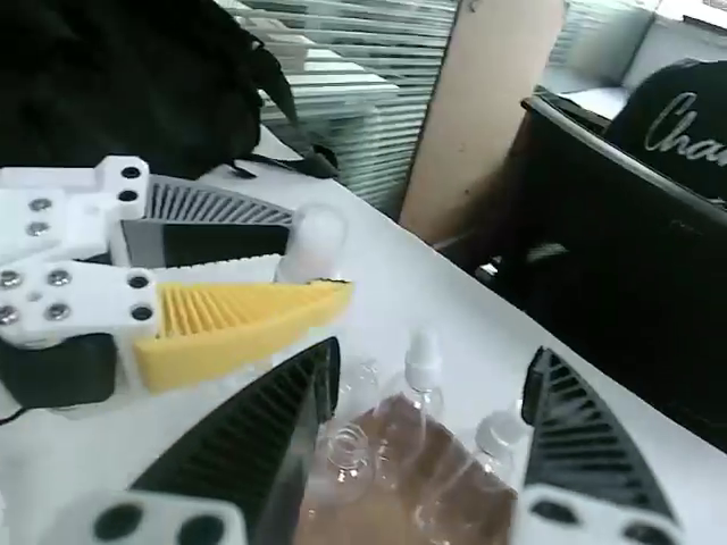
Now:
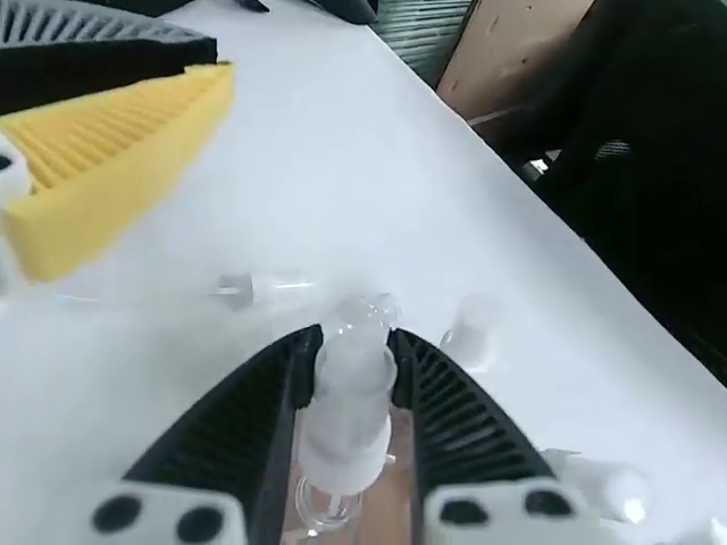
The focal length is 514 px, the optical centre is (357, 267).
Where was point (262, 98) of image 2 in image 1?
hidden
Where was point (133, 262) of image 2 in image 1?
hidden
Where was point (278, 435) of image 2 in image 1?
on the gripper
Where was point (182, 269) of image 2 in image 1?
hidden
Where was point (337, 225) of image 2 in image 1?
hidden
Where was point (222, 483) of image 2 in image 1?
on the gripper
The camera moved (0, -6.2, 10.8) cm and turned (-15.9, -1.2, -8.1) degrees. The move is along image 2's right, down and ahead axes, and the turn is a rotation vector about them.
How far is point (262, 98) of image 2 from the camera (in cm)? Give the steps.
Match in image 1: hidden, so can't triangulate
Depth by eye ~ 47.0 cm
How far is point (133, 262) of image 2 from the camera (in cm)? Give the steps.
Match in image 1: hidden, so can't triangulate
Depth by eye ~ 33.0 cm
